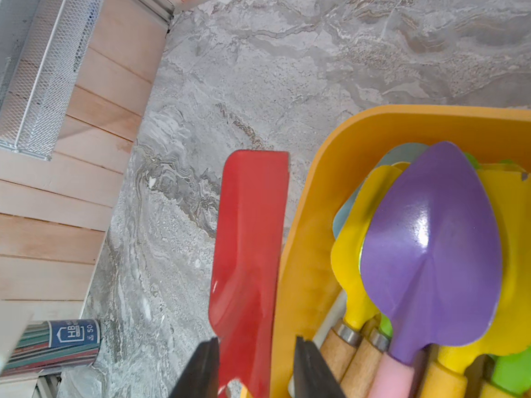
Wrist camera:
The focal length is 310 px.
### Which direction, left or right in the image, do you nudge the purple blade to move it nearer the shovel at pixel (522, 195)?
right

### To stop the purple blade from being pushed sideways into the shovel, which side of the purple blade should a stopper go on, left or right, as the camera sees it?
right

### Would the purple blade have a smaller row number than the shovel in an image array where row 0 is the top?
no

